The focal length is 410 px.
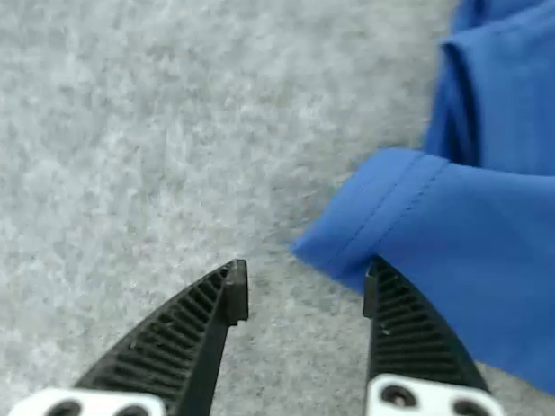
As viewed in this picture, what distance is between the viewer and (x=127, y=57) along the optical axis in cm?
12.4

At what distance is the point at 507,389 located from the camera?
159 millimetres

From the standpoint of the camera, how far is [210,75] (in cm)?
12.7

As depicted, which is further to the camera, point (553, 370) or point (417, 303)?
point (553, 370)

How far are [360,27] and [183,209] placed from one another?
0.080 metres

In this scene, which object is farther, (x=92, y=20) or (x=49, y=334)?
(x=49, y=334)

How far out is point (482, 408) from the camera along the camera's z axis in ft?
0.238

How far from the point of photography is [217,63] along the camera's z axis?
0.126m

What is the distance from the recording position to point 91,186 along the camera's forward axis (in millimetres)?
132

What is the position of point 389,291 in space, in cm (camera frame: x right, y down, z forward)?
(3.0, 2.2, 11.0)

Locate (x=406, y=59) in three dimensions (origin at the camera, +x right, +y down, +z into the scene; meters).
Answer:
(0.040, -0.046, 0.129)

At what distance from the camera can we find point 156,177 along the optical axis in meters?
0.132

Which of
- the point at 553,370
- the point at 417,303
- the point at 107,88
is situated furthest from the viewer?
the point at 553,370

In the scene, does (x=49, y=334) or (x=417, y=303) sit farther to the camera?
(x=49, y=334)

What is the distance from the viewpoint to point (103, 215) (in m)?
0.134

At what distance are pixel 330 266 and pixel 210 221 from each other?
42 millimetres

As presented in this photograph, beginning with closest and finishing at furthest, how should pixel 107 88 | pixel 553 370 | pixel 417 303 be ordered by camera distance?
pixel 417 303
pixel 107 88
pixel 553 370

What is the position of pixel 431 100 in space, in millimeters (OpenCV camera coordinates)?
(49, -34, 133)

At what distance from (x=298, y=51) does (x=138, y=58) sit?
4.9cm

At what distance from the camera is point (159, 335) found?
9.3 centimetres

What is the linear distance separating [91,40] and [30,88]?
24 millimetres

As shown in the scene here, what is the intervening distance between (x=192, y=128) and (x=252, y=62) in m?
0.028

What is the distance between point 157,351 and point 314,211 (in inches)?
2.76
